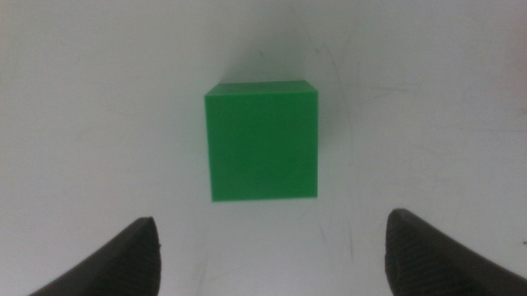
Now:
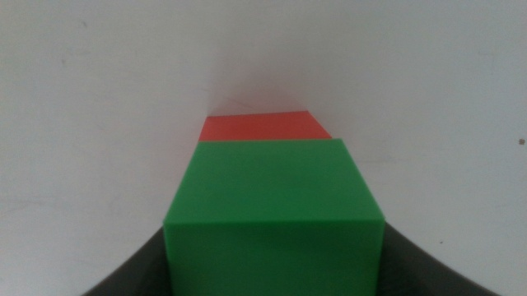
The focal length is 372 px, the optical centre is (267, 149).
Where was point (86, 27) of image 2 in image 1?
out of view
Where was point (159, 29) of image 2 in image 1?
out of view
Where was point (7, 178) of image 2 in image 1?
[388, 53]
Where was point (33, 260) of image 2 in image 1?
[390, 134]
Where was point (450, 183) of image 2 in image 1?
out of view
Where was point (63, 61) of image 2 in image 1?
out of view
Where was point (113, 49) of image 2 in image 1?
out of view
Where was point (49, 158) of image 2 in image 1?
[429, 34]
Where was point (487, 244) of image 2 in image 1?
out of view
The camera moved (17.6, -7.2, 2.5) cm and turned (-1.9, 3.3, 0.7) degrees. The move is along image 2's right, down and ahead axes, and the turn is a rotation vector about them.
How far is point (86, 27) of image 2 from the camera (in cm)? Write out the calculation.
Match in image 1: out of view, so can't triangulate
Depth ≈ 16.2 cm
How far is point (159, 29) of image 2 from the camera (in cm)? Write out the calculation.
Match in image 1: out of view, so can't triangulate
Depth ≈ 16.4 cm
